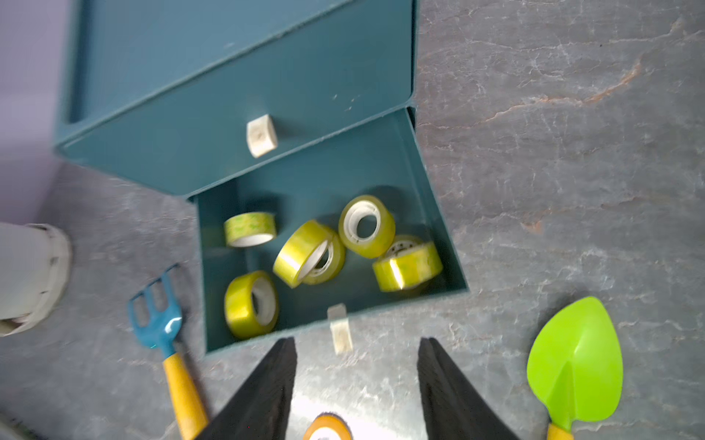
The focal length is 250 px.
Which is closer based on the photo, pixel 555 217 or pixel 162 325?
pixel 555 217

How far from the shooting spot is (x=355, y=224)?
0.719 ft

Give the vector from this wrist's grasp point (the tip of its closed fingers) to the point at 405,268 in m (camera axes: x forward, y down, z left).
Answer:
(0.065, -0.018, -0.033)

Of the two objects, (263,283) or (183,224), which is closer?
(263,283)

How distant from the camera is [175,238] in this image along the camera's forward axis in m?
0.365

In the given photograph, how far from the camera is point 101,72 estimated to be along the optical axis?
4.84 inches

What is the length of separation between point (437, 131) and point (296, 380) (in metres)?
0.329

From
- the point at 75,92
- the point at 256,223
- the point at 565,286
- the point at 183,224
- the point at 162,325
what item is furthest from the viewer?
the point at 183,224

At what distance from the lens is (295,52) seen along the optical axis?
0.112m

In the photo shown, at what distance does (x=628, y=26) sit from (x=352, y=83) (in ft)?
1.304

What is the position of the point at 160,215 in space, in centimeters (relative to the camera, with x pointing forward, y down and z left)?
(38.1, 0.2, 29.9)

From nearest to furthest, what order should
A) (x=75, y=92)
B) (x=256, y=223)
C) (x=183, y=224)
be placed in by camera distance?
(x=75, y=92), (x=256, y=223), (x=183, y=224)

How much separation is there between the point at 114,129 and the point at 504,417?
1.181ft

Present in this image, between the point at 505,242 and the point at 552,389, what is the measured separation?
0.132m

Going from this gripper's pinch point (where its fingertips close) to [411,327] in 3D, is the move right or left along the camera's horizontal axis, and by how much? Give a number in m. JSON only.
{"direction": "right", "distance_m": 0.063}

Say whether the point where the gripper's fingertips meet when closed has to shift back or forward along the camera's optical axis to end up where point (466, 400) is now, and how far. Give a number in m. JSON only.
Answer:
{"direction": "back", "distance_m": 0.031}

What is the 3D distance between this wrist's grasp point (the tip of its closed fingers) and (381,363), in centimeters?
20.3

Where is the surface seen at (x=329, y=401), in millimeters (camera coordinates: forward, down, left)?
(270, 192, 26)

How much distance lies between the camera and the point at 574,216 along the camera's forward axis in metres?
0.263

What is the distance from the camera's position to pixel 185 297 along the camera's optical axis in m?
0.339

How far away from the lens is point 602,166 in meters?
0.268

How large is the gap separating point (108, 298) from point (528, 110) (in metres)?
0.627

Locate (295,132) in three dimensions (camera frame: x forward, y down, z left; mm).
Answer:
(158, -49, 37)

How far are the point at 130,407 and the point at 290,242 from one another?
35.1cm

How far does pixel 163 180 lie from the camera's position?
0.533 feet

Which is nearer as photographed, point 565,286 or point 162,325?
point 565,286

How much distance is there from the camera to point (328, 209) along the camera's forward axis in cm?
23.5
